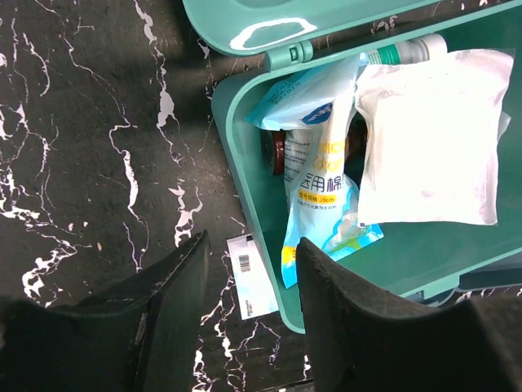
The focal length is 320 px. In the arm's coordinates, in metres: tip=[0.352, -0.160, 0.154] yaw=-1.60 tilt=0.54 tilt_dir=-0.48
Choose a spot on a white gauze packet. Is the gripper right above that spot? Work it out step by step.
White gauze packet: pixel (428, 140)
Where the gripper would land: (213, 160)
Offset right in the image ≈ 0.121 m
Offset up in the image ≈ 0.033 m
Image right, in the arm's axes = (cos(yaw), sin(yaw)) = (cos(-1.60), sin(-1.60)) = (-0.029, -1.000)
Image up, in the arm's axes = (-sin(yaw), cos(yaw)) = (1.000, -0.029)
Move = offset right × image right + offset up × image up = 0.121 × (-0.029, -1.000) + 0.033 × (1.000, -0.029) = (0.029, -0.122) m
Goal = tip + move = (0.352, -0.160) + (0.029, -0.122) = (0.381, -0.282) m
Length of the move = √(0.029² + (-0.122)²) = 0.125 m
Lined up (within 0.02 m)? 0.125 ≥ 0.02, so no
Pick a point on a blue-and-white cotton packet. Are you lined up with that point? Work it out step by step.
Blue-and-white cotton packet: pixel (321, 188)
Where the gripper would land: (213, 160)
Offset right in the image ≈ 0.055 m
Offset up in the image ≈ 0.005 m (measured in the arm's xy plane; from this camera angle, the point appears below the landing spot)
Image right, in the arm's axes = (cos(yaw), sin(yaw)) = (cos(-1.60), sin(-1.60)) = (-0.029, -1.000)
Image up, in the arm's axes = (-sin(yaw), cos(yaw)) = (1.000, -0.029)
Move = offset right × image right + offset up × image up = 0.055 × (-0.029, -1.000) + 0.005 × (1.000, -0.029) = (0.003, -0.055) m
Goal = tip + move = (0.352, -0.160) + (0.003, -0.055) = (0.355, -0.215) m
Length of the move = √(0.003² + (-0.055)²) = 0.055 m
Lined up (within 0.02 m)? 0.055 ≥ 0.02, so no
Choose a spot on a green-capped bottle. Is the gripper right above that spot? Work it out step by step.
Green-capped bottle: pixel (408, 51)
Where the gripper would land: (213, 160)
Offset right in the image ≈ 0.138 m
Offset up in the image ≈ 0.085 m
Image right, in the arm's axes = (cos(yaw), sin(yaw)) = (cos(-1.60), sin(-1.60)) = (-0.029, -1.000)
Image up, in the arm's axes = (-sin(yaw), cos(yaw)) = (1.000, -0.029)
Move = offset right × image right + offset up × image up = 0.138 × (-0.029, -1.000) + 0.085 × (1.000, -0.029) = (0.081, -0.140) m
Goal = tip + move = (0.352, -0.160) + (0.081, -0.140) = (0.433, -0.300) m
Length of the move = √(0.081² + (-0.140)²) = 0.162 m
Lined up (within 0.02 m)? 0.162 ≥ 0.02, so no
